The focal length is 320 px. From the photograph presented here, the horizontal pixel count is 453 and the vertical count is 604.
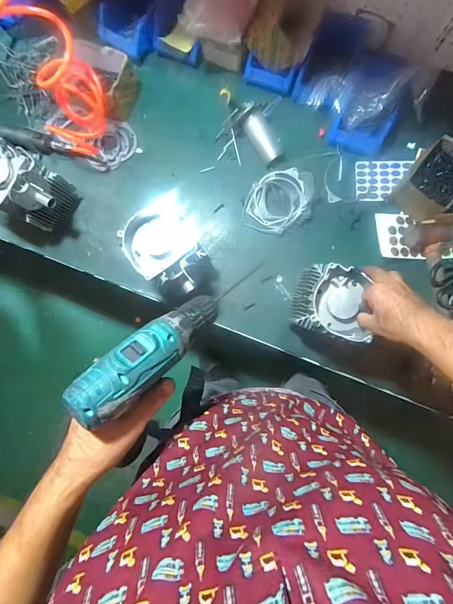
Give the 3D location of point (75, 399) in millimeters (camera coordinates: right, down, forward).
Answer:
(-128, 81, 273)

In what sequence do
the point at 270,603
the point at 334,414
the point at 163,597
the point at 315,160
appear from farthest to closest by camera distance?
the point at 315,160 > the point at 334,414 > the point at 163,597 > the point at 270,603

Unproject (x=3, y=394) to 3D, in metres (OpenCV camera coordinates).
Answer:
(-1.108, 0.452, 1.600)

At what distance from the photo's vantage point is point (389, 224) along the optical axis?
0.719m

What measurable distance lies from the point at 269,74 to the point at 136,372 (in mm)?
767

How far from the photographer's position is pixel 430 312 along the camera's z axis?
0.426m

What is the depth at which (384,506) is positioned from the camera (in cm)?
23.1

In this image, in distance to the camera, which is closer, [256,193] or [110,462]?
[110,462]

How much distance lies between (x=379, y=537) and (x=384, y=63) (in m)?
0.871

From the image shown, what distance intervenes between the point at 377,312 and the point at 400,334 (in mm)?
51

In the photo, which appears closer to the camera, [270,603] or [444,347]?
[270,603]

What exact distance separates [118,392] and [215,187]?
0.600 m

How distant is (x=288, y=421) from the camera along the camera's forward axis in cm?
35.9

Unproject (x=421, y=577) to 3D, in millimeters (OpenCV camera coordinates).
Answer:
(107, 150, 187)

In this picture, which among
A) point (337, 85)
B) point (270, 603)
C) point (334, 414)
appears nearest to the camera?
point (270, 603)

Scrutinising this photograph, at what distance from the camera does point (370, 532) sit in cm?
21.1

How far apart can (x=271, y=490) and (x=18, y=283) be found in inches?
65.10

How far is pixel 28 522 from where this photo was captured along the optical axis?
11.57 inches

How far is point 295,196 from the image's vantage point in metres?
0.699

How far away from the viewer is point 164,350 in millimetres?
324

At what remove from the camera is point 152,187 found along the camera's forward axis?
781mm

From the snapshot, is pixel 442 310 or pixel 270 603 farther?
pixel 442 310

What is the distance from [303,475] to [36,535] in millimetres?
242
